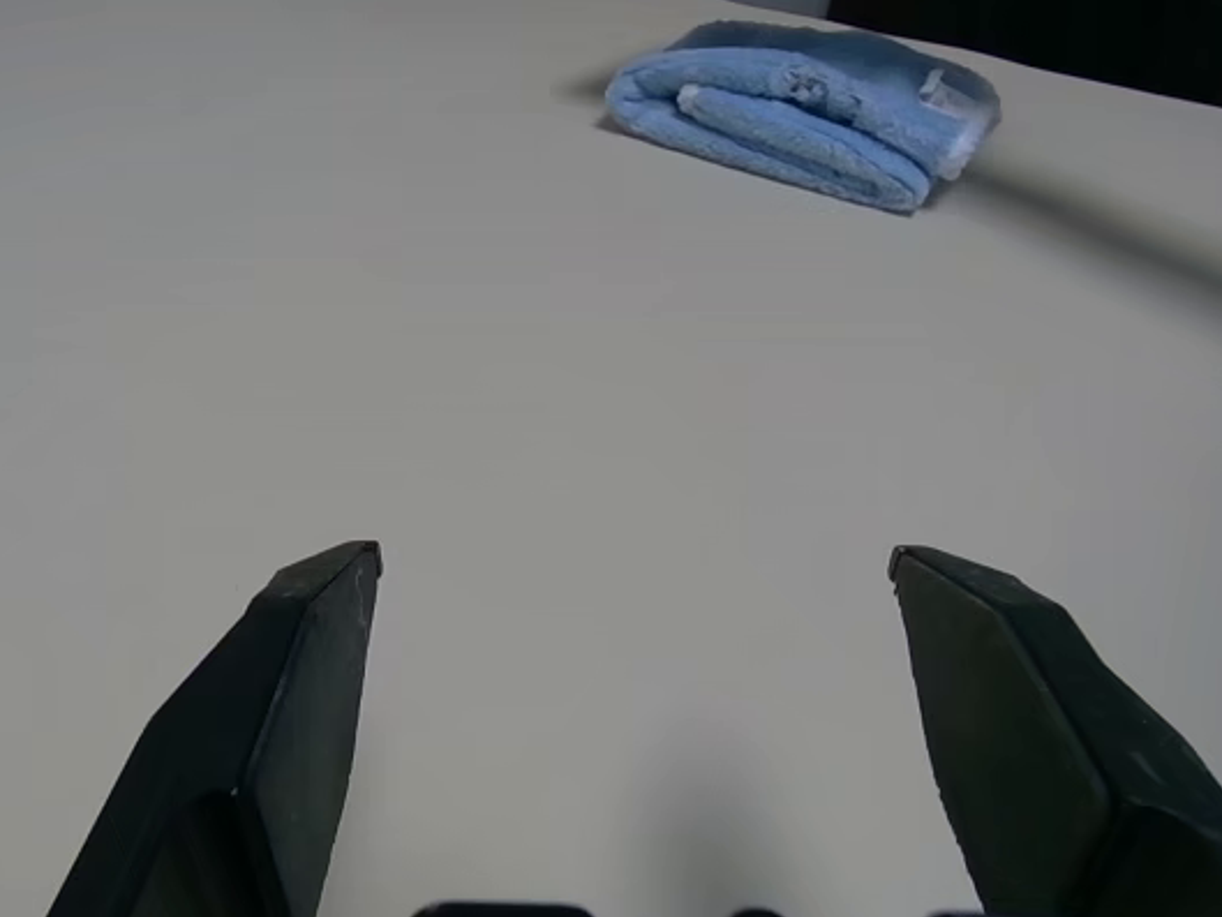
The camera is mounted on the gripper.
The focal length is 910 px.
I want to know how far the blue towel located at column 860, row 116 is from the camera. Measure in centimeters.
~44.9cm.

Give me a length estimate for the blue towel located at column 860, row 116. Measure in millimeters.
~172mm.

